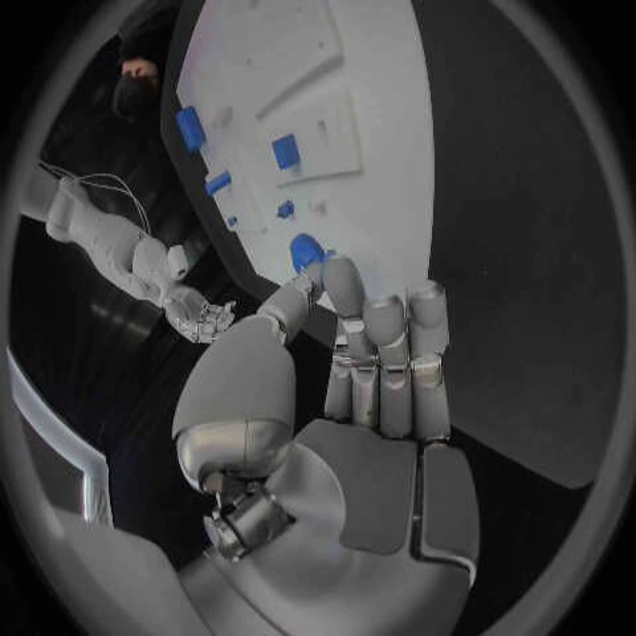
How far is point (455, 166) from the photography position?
0.259 feet

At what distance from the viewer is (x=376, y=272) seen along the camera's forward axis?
0.176 meters

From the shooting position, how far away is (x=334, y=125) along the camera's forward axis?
0.102m

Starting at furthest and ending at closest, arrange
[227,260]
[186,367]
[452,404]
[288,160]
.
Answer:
[186,367] → [227,260] → [452,404] → [288,160]

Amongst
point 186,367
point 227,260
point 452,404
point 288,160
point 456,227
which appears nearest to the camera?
point 456,227

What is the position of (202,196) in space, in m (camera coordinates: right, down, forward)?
(-0.345, -0.277, 0.406)

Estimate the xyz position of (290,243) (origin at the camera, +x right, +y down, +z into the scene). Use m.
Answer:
(-0.044, -0.085, 0.248)

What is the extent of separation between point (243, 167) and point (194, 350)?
1089 mm

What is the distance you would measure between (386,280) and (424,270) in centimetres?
4.3

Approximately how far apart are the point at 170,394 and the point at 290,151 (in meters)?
1.277

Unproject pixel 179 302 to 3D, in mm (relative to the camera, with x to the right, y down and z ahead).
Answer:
(-310, -25, 319)

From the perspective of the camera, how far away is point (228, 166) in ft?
0.673

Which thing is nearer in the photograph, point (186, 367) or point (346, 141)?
point (346, 141)

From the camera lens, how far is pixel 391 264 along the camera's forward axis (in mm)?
158

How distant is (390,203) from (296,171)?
93 mm

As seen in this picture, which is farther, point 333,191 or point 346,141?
point 333,191

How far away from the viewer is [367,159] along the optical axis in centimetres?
11.3

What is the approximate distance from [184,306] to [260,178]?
0.925ft

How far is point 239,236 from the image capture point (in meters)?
0.368

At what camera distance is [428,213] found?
0.108 meters

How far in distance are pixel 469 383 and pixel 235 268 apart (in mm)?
662

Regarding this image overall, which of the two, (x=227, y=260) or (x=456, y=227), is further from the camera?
(x=227, y=260)

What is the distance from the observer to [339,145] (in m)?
0.110
